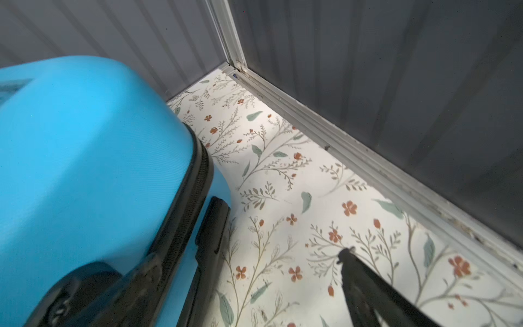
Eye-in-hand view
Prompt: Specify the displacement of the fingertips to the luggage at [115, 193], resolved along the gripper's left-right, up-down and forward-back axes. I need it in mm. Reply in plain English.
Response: About 81 mm to the left, 21 mm up and 29 mm forward.

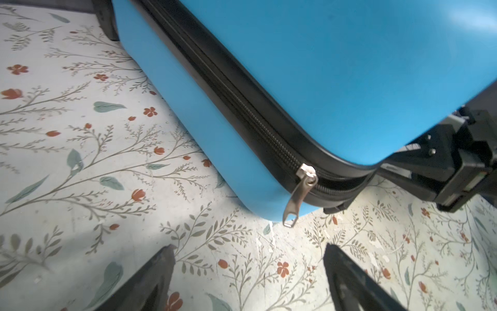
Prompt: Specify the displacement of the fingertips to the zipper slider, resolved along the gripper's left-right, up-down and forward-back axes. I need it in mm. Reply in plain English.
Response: About 36 mm to the right, 31 mm up and 29 mm forward.

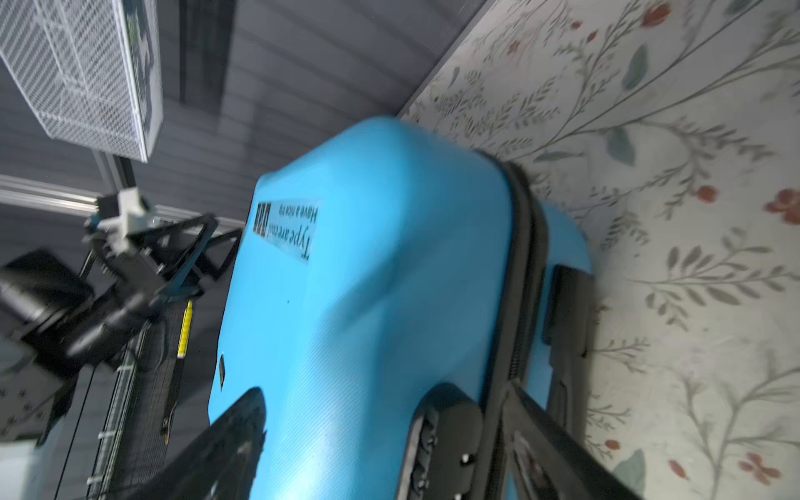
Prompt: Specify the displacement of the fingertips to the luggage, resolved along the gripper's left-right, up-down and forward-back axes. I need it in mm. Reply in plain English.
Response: About 12 mm to the right, 12 mm up and 43 mm forward.

